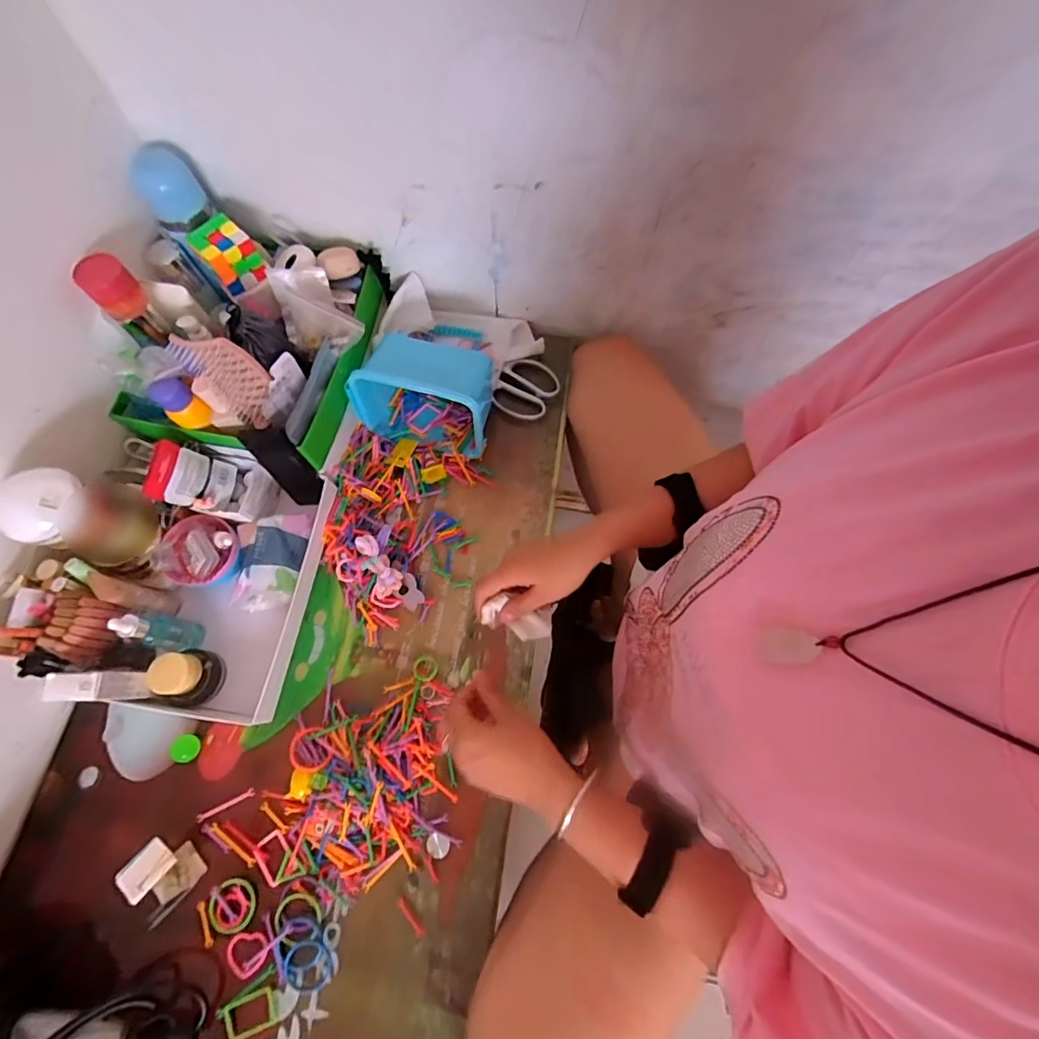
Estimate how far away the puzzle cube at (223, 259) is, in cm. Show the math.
Edges: (204, 221), (258, 286)
Real size ≈ 10.3 cm
Size in pixels = √((258 - 204)² + (286 - 221)²) = 85 px
Focal length ≈ 490 px
Distance = focal length × real size / size in pixels = 490 × 10.3 / 85 = 59.4 cm
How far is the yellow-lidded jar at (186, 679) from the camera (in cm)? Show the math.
Edges: (145, 677), (225, 677)
Real size ≈ 9.3 cm
Size in pixels = 225 - 145 = 80 px
Distance = focal length × real size / size in pixels = 490 × 9.3 / 80 = 57.0 cm
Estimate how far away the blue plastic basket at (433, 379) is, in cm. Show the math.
Edges: (349, 377), (490, 408)
Real size ≈ 19.4 cm
Size in pixels = √((490 - 349)² + (408 - 377)²) = 144 px
Distance = focal length × real size / size in pixels = 490 × 19.4 / 144 = 66.0 cm
